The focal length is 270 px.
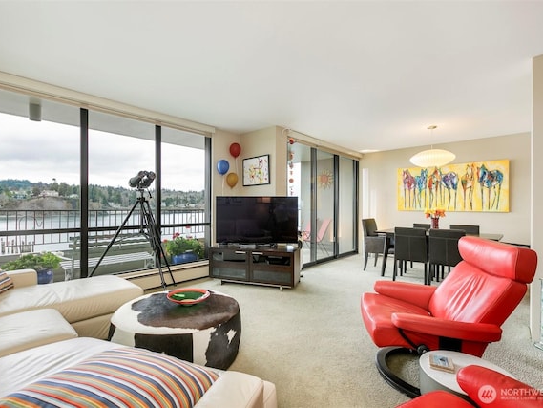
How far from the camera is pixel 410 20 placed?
75.3 inches

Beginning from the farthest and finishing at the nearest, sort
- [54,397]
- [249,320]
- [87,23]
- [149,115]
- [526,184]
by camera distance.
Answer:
[526,184] > [149,115] > [249,320] > [87,23] > [54,397]

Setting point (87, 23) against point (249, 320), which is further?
point (249, 320)

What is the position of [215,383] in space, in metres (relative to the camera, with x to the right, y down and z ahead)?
(-0.19, 0.60, 0.89)

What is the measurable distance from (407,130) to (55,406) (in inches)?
202

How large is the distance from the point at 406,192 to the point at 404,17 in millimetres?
4561

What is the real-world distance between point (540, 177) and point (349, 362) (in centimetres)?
220

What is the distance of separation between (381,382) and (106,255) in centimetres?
332

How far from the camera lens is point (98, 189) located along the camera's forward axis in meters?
3.32

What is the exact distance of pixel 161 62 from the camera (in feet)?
7.84

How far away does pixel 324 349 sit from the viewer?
2.17 meters

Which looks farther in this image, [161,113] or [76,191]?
[161,113]

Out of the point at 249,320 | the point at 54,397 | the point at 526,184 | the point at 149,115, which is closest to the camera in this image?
the point at 54,397

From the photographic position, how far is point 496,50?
7.53 ft

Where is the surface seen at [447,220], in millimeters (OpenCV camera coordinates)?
(3429, 319, 5473)

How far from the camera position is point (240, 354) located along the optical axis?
80.6 inches

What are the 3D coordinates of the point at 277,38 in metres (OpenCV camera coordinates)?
(0.04, -1.26, 2.08)

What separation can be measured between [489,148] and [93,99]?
20.8 feet

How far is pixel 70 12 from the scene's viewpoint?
174 centimetres

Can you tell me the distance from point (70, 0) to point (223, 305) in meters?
2.26

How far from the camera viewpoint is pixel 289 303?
3203 mm

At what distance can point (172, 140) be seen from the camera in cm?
411

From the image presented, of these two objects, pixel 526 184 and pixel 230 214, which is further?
pixel 526 184
